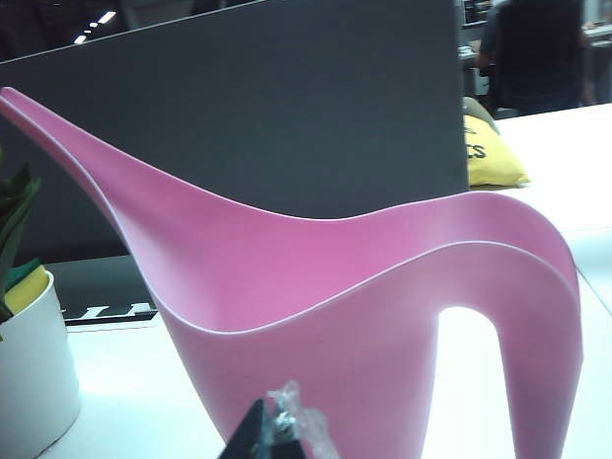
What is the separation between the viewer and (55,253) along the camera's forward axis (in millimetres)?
722

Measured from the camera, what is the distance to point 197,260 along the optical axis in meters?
0.284

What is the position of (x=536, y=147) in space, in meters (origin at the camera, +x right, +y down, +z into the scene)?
(0.479, -0.170, 0.930)

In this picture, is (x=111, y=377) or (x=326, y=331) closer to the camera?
(x=326, y=331)

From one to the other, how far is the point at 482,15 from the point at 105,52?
11.008ft

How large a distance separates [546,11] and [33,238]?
2803mm

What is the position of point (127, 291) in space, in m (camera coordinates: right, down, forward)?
(-0.280, 0.098, 0.712)

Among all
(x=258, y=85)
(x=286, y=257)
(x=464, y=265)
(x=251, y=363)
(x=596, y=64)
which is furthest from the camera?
(x=596, y=64)

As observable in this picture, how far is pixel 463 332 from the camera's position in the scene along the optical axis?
0.455 meters

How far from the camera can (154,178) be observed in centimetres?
28.5

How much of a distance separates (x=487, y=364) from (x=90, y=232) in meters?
0.586

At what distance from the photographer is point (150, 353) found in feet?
1.715

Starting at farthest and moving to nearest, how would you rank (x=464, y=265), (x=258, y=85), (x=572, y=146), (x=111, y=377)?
(x=572, y=146), (x=258, y=85), (x=111, y=377), (x=464, y=265)

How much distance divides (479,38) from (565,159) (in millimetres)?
2929

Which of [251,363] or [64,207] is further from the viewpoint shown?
[64,207]

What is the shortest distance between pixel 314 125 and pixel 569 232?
0.362 metres

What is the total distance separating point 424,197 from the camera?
0.599 m

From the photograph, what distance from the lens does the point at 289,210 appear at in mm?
635

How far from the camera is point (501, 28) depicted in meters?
2.585

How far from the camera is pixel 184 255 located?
0.281 metres

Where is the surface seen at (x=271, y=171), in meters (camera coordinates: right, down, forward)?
(-0.047, -0.080, 0.616)

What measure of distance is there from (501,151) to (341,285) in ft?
2.070

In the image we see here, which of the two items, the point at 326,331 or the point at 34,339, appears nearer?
the point at 326,331
